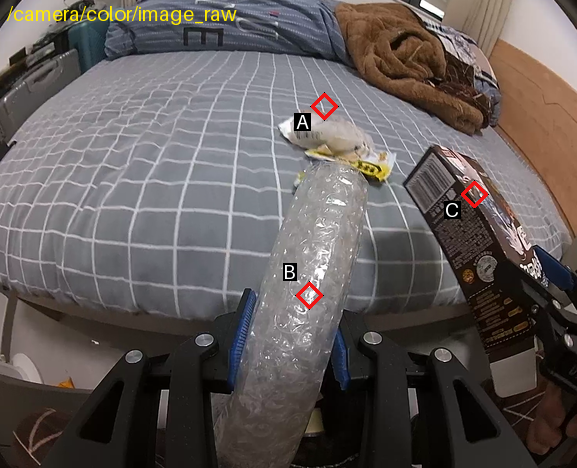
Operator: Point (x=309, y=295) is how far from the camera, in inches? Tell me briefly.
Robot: The camera is 3.2 inches from point (x=309, y=295).
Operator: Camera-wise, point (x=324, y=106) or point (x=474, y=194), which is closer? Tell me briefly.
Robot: Point (x=474, y=194) is closest.
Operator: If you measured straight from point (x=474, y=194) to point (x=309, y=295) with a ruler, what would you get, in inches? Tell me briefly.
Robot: I'd say 5.1 inches.
